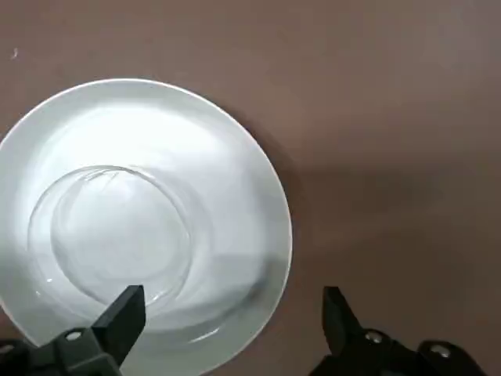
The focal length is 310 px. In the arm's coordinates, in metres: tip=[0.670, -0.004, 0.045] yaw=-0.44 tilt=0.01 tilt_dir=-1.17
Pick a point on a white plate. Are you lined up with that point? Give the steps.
White plate: pixel (149, 135)
Where the gripper would land: (239, 263)
Error right in the image ~ -0.052 m
Error up in the image ~ 0.080 m
Image right, in the arm's axes = (cos(yaw), sin(yaw)) = (cos(-0.44), sin(-0.44)) = (0.905, -0.426)
Image up, in the arm's axes = (-sin(yaw), cos(yaw)) = (0.426, 0.905)
Move = error right * image right + error up * image up = -0.052 * (0.905, -0.426) + 0.080 * (0.426, 0.905) = (-0.013, 0.095) m
Target = tip + move = (0.670, -0.004) + (-0.013, 0.095) = (0.657, 0.091) m
Distance to move = sqrt((-0.013)**2 + 0.095**2) = 0.096 m
Lined up (within 0.02 m)? 0.096 >= 0.02, so no
